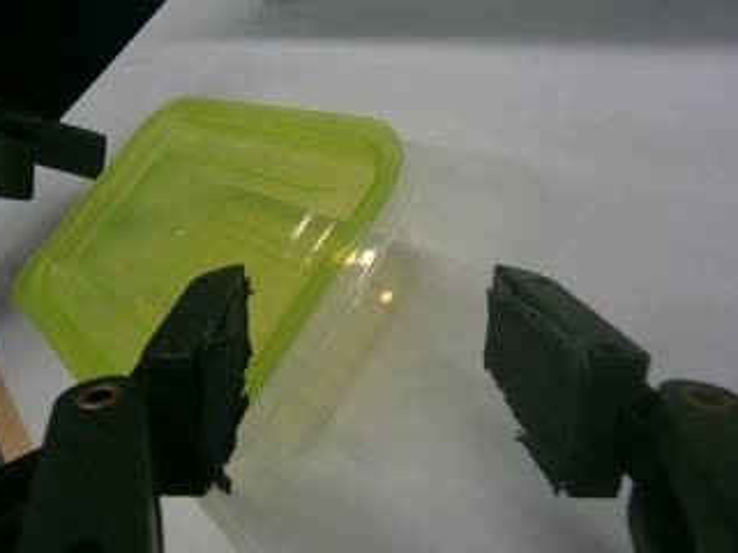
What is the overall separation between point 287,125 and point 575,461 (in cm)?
13.4

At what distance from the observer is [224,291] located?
8.8cm

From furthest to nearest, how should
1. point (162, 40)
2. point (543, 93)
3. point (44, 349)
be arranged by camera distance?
point (162, 40) → point (44, 349) → point (543, 93)

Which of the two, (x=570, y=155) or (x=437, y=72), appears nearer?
(x=570, y=155)

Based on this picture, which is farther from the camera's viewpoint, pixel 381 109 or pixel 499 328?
pixel 381 109

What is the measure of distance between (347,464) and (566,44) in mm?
170

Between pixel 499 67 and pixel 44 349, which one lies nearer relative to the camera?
pixel 499 67

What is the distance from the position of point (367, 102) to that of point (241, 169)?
74mm

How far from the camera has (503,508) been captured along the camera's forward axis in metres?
0.13

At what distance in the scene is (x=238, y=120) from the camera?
0.612ft

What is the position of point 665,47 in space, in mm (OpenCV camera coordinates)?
(97, -76, 173)

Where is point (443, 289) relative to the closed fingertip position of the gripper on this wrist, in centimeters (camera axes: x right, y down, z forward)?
(2.5, -0.2, 5.3)

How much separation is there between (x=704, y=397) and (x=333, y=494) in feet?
0.35

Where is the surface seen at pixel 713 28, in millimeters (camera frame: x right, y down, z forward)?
(109, -79, 168)

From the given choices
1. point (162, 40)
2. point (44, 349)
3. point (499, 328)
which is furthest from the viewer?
point (162, 40)

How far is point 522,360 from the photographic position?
0.305ft

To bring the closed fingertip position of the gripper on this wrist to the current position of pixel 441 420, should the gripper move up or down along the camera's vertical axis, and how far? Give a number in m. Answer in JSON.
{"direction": "down", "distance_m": 0.035}

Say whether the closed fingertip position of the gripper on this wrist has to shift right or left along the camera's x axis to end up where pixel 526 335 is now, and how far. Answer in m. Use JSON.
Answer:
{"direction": "right", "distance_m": 0.028}

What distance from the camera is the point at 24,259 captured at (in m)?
0.32

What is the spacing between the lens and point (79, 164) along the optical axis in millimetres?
249

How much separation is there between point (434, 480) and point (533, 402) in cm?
6.0

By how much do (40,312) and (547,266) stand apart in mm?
183

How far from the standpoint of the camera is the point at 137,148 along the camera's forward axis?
211 mm

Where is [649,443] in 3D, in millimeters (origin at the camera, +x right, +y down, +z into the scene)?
(37, 22, 70)

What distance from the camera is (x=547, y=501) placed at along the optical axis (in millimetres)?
124

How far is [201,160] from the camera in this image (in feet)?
0.67

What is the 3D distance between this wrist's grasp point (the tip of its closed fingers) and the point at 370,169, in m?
0.05
